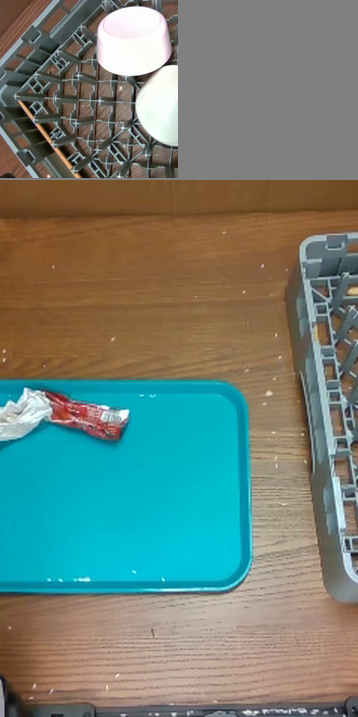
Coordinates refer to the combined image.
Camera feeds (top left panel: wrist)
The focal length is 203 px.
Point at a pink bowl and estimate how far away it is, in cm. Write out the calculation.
Pixel: (133, 39)
Opposite edges: (97, 41), (170, 41)
Size in pixels = 170 - 97 = 73 px
Physical size ~ 10.2 cm
Distance = focal length * physical size / size in pixels = 203 * 10.2 / 73 = 28.4 cm
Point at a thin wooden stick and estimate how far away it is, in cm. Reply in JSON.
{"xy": [66, 161], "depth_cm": 39.2}
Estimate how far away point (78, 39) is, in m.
0.397
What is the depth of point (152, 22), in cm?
27.3
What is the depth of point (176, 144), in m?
0.282
